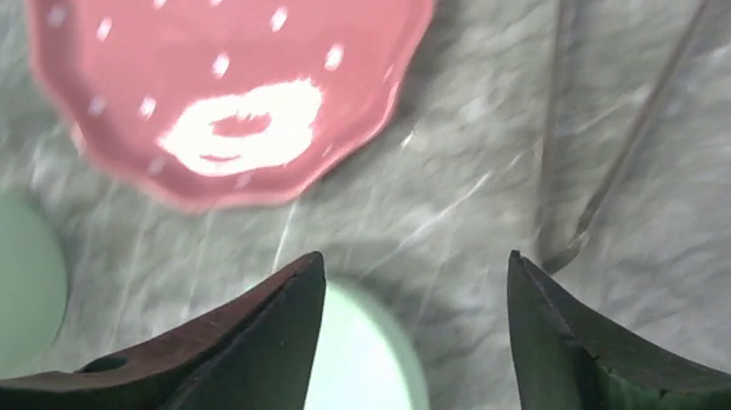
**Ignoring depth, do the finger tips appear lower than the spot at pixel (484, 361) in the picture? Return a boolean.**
false

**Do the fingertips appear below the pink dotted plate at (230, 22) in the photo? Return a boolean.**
true

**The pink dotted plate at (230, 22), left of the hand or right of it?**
left

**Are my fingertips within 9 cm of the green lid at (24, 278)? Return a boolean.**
false

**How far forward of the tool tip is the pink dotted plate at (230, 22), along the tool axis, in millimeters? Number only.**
143

